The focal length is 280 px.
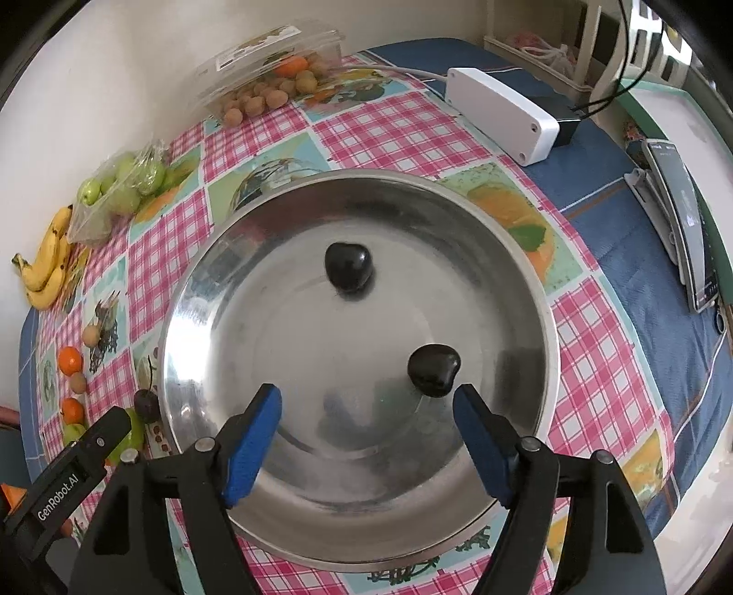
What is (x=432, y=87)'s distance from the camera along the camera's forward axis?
230mm

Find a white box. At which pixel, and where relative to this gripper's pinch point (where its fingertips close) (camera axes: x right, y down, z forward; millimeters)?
(502, 115), offset (113, -202, 40)

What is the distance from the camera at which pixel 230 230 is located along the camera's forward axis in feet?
0.554

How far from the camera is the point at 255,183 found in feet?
0.721

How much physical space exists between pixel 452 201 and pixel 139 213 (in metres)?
0.351

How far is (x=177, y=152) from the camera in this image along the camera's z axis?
284mm

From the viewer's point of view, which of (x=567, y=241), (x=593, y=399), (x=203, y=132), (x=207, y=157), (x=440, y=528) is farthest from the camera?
(x=203, y=132)

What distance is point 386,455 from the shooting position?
0.474 feet

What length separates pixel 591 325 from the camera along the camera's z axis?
0.141m

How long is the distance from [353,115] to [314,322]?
0.210 metres

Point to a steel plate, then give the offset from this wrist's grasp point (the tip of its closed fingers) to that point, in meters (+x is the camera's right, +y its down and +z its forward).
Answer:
(293, 536), offset (-0.040, 0.086, -0.014)

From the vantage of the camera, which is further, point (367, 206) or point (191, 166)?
point (191, 166)

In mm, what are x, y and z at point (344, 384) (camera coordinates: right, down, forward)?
(-12, 41, 160)

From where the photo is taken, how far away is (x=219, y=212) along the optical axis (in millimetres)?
218

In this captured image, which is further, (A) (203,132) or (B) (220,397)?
(A) (203,132)

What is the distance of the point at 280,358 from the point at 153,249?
197 mm

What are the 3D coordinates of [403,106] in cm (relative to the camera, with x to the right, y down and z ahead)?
(3.9, -20.9, 22.3)

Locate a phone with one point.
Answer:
(685, 220)

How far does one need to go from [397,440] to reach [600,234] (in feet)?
0.713

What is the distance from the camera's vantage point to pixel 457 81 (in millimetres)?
183
